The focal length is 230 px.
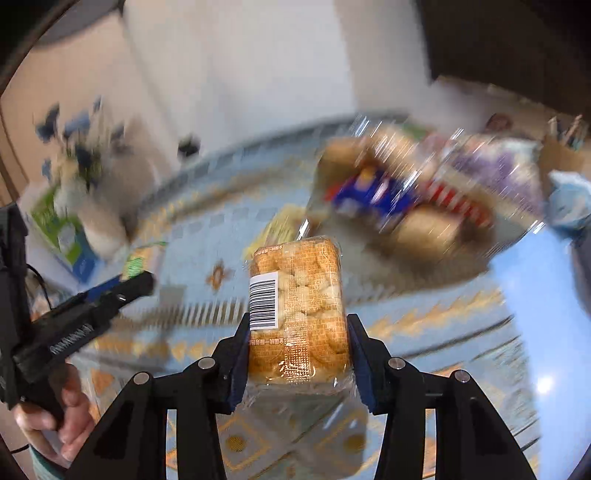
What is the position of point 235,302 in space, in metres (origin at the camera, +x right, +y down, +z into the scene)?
(-0.066, 0.045, 0.234)

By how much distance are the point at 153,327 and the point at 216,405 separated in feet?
0.785

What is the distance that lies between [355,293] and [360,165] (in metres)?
0.134

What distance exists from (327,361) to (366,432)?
8.8cm

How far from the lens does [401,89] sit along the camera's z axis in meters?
0.273

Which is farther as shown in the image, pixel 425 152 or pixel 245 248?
pixel 245 248

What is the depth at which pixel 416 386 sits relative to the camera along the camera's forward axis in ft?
0.206

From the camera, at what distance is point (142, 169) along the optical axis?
37.4cm

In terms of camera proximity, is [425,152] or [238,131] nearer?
[425,152]

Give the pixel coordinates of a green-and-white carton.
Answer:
(63, 229)

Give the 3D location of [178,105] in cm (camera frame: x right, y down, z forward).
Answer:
(-20.4, -27.0, 28.8)

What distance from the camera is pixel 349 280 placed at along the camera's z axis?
21.4cm

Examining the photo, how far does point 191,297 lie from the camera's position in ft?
0.848

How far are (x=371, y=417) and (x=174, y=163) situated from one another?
0.491 metres

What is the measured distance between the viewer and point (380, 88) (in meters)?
0.277

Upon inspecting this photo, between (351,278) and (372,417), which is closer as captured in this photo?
(372,417)

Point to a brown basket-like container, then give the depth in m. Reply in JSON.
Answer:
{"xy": [425, 222], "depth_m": 0.166}

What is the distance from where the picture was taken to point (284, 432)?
136 mm

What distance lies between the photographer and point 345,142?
24.0 cm
